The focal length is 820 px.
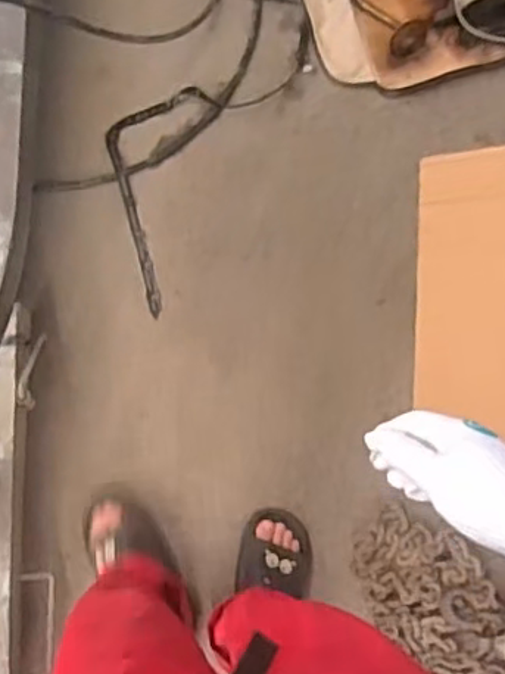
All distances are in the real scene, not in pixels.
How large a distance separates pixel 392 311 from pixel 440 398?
31.6cm

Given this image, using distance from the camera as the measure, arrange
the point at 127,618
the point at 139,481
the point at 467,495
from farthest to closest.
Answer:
the point at 139,481 → the point at 127,618 → the point at 467,495

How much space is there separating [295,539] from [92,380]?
43.7cm

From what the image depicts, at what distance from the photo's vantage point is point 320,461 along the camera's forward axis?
4.628ft

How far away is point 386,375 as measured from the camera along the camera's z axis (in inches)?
57.55

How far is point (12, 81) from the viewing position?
4.149 feet

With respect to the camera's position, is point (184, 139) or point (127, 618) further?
point (184, 139)

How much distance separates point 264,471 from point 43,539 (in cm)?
39.1

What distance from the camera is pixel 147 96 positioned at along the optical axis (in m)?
1.45

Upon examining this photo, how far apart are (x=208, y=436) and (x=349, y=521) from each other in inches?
11.00

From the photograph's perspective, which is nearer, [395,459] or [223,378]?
[395,459]

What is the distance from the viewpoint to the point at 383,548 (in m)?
1.40

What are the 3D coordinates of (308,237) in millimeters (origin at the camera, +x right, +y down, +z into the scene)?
(98, -175, 1451)

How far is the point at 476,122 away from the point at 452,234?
430 mm

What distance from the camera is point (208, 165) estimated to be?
145.3cm

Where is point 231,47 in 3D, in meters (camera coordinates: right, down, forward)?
(-0.038, -0.521, 1.475)

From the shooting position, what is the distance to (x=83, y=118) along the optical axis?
139.8 centimetres

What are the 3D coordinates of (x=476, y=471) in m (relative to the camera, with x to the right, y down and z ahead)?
(0.158, 0.095, 0.588)

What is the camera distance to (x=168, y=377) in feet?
4.67

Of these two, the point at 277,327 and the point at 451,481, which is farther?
the point at 277,327

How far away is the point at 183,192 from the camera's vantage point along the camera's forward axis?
1.45 metres

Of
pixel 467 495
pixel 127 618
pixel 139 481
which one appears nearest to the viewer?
pixel 467 495

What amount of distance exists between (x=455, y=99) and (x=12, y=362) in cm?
92.2
